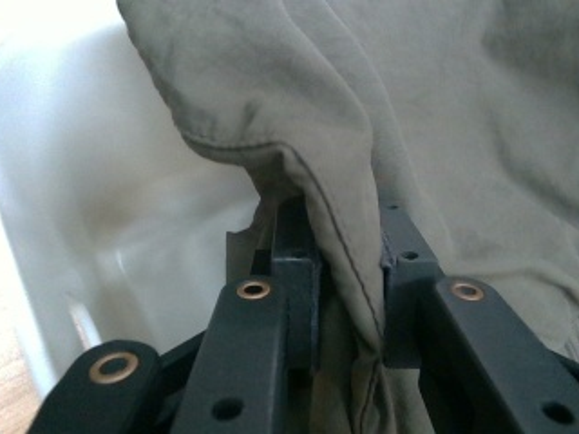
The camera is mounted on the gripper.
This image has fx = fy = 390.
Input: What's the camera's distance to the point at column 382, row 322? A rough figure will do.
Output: About 3 inches.
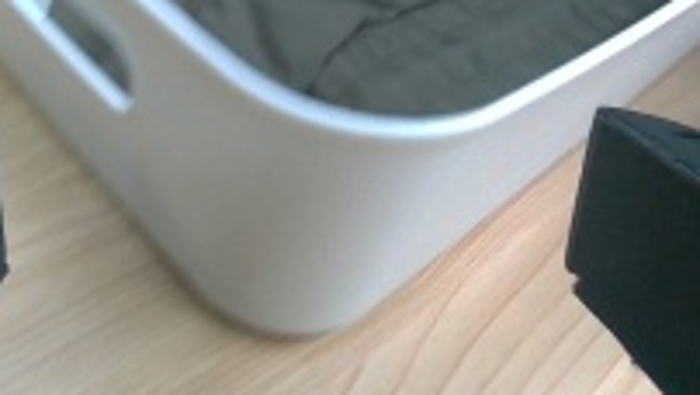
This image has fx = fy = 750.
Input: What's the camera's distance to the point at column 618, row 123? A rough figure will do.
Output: About 4 inches.
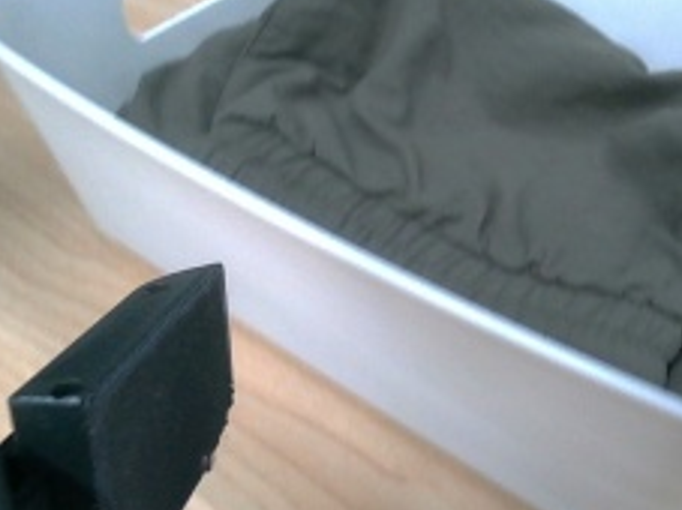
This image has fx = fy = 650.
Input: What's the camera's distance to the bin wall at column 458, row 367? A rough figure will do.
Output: About 6 inches.
